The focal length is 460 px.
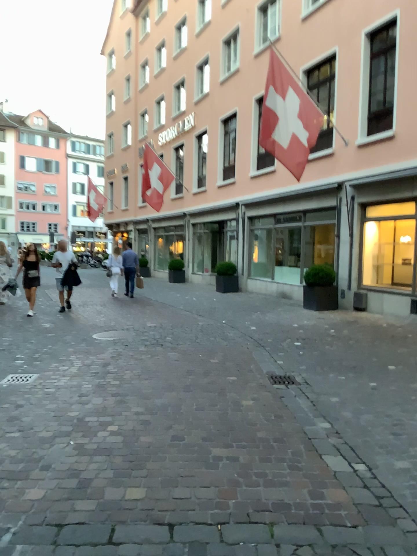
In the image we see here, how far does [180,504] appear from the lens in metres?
2.43

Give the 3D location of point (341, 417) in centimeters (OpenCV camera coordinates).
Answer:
(109, 119, 377)

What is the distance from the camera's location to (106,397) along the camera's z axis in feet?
13.6

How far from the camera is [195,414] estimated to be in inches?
147

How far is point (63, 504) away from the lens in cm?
241

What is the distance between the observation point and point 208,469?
9.19ft

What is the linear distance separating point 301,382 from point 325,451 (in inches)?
63.8

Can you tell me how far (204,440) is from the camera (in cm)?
322

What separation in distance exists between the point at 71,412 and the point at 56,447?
0.68 meters

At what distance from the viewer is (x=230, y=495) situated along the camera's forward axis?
99.2 inches

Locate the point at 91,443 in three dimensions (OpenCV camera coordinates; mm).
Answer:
(-799, 1174, 3160)

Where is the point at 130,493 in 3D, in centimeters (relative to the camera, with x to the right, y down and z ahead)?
(-42, 121, 252)

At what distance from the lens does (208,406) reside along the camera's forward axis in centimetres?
396

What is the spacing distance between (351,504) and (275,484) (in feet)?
1.38

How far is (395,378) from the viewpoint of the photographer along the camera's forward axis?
15.8ft
